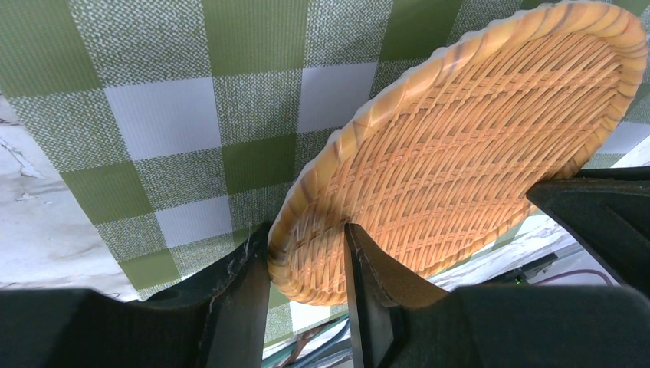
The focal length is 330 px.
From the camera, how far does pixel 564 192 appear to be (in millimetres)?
176

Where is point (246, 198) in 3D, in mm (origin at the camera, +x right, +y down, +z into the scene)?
(-31, 4, 126)

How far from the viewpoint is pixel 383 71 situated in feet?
0.353

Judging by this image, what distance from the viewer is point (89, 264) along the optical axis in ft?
0.399

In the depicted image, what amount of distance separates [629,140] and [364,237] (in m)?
0.200

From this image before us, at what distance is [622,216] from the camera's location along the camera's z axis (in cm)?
15.9

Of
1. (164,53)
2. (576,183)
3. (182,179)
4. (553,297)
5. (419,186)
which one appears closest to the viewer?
(553,297)

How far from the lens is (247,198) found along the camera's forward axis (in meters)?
0.127

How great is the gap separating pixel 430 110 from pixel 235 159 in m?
0.070

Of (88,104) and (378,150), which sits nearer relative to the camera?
(88,104)

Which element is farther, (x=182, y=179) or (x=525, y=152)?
(x=525, y=152)

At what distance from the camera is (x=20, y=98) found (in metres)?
0.073

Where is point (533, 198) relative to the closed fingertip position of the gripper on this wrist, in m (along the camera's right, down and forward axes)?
(0.126, -0.013, 0.042)

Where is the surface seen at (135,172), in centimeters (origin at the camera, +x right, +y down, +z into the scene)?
(-5.7, -0.5, 9.8)

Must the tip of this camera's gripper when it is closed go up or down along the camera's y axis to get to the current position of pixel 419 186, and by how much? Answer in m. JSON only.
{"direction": "up", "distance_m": 0.019}

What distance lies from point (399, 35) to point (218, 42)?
5.3 cm

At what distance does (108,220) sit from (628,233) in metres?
0.223

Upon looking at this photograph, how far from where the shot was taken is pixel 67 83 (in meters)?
0.074

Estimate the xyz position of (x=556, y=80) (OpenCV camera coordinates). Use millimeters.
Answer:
(87, -41, 125)

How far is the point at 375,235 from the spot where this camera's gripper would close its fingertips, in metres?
0.037

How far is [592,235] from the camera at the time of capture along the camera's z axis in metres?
0.173

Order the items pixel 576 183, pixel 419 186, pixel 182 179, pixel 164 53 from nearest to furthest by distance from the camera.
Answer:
pixel 164 53
pixel 182 179
pixel 419 186
pixel 576 183

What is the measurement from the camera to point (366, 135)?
10.0 centimetres

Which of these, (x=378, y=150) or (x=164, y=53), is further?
(x=378, y=150)

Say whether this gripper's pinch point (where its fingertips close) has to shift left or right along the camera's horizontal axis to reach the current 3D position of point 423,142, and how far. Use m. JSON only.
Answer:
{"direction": "right", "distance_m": 0.045}

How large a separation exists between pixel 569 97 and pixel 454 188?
6.0cm

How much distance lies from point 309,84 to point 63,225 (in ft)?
0.293
